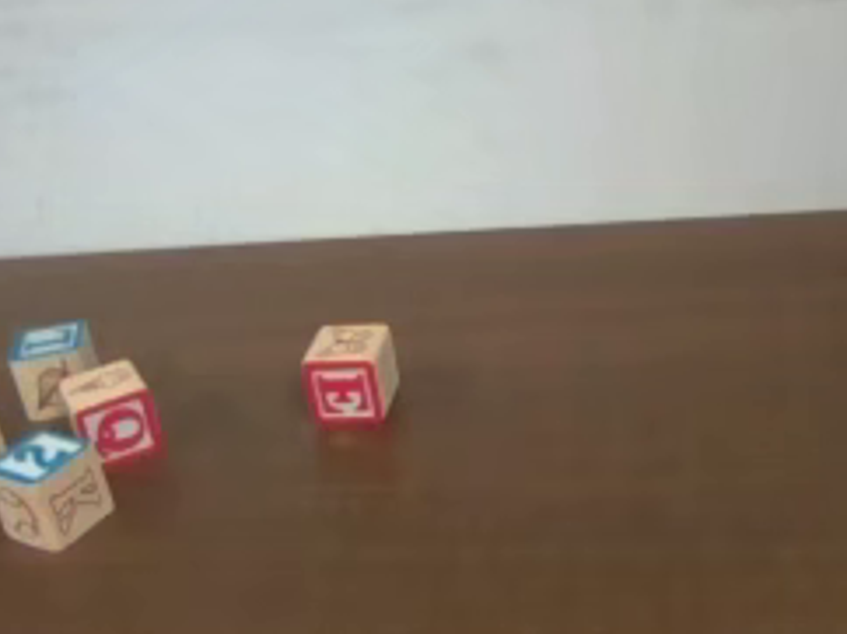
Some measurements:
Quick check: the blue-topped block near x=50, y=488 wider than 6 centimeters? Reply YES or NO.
NO.
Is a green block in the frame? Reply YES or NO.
NO.
